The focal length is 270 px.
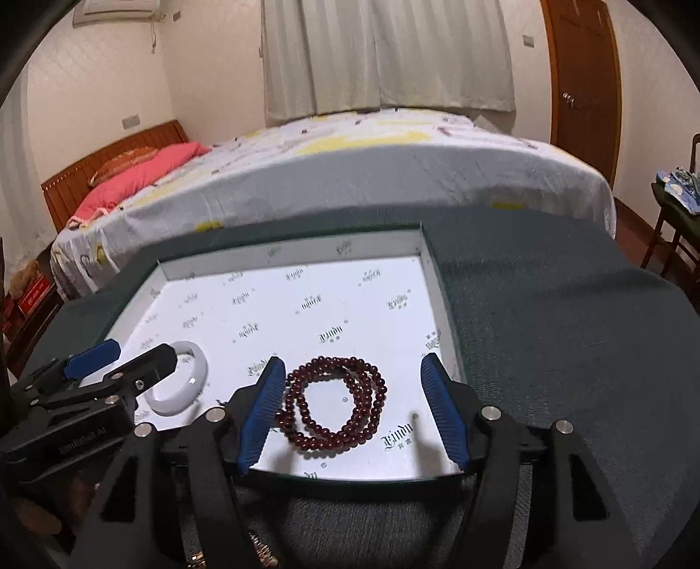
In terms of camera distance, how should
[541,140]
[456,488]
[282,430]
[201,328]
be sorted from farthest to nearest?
1. [541,140]
2. [201,328]
3. [282,430]
4. [456,488]

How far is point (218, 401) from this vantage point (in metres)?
0.16

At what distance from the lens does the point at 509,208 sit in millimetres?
384

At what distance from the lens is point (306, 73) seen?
1.28 metres

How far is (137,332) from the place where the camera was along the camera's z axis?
0.758 ft

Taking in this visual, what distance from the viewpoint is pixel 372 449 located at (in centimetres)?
13.0

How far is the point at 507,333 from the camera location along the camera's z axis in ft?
0.57

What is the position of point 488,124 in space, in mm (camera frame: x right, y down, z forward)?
(912, -1153, 1377)

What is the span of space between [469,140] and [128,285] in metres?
0.65

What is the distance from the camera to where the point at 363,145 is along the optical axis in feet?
1.30

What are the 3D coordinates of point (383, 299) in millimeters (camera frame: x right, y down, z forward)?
(24, 4, 218)

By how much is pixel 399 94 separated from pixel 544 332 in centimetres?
172.2

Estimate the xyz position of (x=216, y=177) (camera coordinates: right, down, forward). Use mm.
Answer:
(-296, -255, 486)

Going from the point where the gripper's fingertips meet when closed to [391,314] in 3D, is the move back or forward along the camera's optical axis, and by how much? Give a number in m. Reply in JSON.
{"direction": "forward", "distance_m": 0.075}

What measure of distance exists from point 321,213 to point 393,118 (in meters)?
0.74

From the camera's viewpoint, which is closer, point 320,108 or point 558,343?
point 558,343

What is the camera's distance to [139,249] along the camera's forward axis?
538 millimetres

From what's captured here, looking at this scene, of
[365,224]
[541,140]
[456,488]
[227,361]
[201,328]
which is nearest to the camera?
[456,488]

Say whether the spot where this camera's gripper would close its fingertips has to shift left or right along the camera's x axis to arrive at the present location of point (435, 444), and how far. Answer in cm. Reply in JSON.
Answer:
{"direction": "right", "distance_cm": 4.4}

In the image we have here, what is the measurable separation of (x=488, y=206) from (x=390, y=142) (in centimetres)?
19.5

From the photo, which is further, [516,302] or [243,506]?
[516,302]

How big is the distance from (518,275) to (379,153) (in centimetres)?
29.1

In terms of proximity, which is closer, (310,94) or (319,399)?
(319,399)

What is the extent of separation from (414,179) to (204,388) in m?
0.40

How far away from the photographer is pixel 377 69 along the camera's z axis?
122.9cm

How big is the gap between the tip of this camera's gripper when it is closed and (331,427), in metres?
0.04

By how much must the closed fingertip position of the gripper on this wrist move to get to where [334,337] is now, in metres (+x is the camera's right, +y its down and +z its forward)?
(-0.015, -0.005, 0.067)
